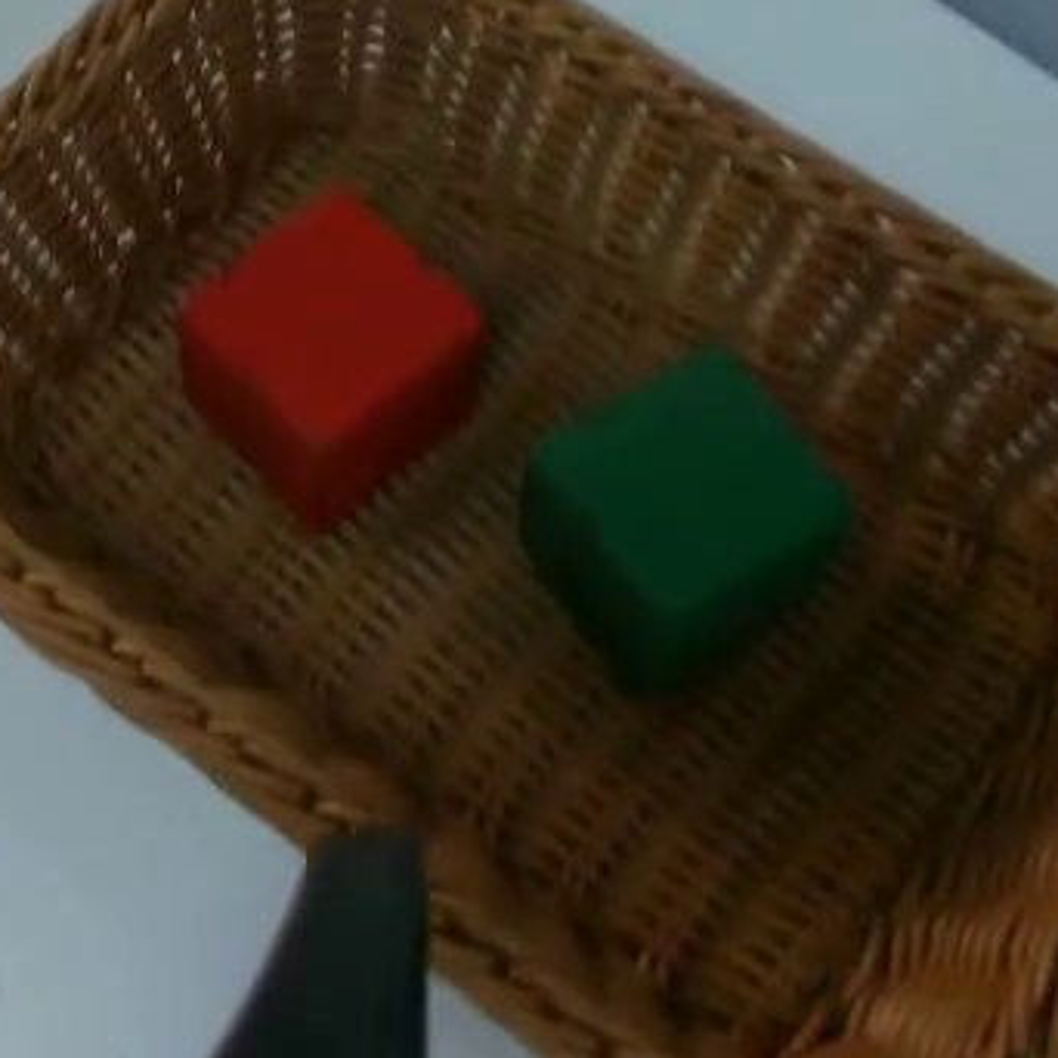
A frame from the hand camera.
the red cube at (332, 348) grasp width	6 cm
